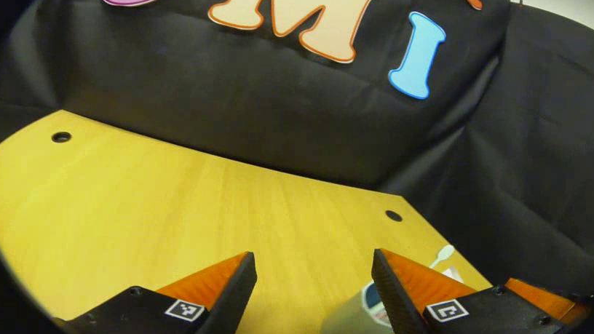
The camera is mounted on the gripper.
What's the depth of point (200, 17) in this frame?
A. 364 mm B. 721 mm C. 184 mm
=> A
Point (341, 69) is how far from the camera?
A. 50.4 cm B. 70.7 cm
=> A
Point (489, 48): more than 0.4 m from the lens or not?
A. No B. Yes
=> B
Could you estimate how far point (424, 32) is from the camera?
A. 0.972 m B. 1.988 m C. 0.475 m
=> C
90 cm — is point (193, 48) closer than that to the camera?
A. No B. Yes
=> B
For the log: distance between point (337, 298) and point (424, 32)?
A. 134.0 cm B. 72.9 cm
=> B
